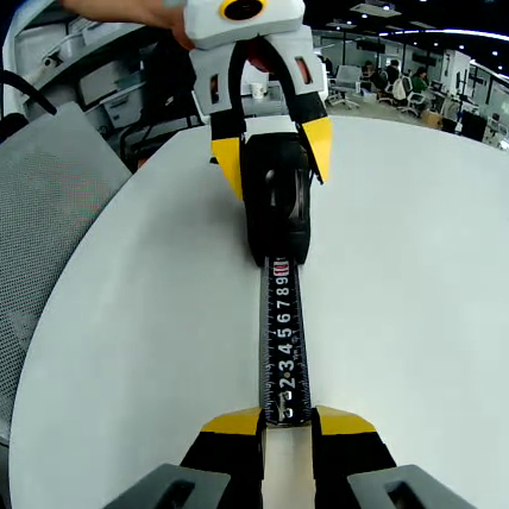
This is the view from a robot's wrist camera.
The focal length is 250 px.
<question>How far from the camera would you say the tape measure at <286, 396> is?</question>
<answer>approximately 11.4 cm</answer>
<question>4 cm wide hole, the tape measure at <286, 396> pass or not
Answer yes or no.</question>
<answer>yes</answer>
